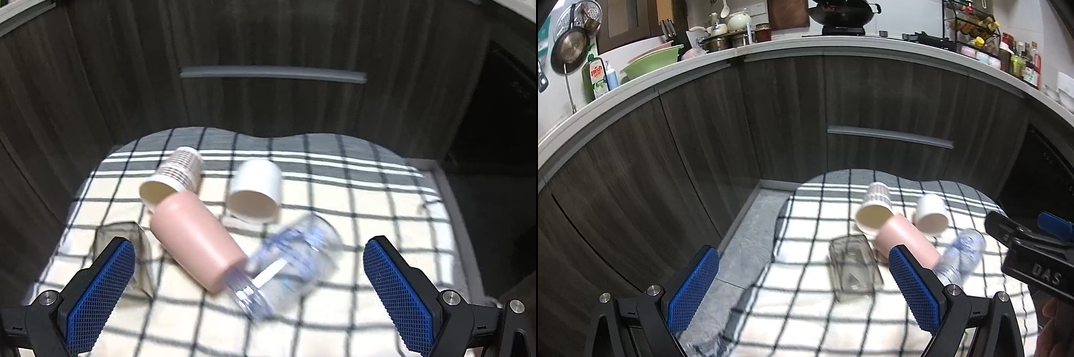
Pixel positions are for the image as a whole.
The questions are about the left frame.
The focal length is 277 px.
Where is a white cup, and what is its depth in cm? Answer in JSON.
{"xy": [255, 192], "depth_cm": 32.0}
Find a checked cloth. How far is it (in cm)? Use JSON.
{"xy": [289, 345], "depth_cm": 24.5}
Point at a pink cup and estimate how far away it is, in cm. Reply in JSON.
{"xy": [196, 247], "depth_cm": 27.7}
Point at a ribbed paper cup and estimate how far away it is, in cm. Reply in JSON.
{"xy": [173, 175], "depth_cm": 34.5}
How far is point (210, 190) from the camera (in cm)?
40.8
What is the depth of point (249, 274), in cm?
25.0
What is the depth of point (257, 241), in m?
0.34
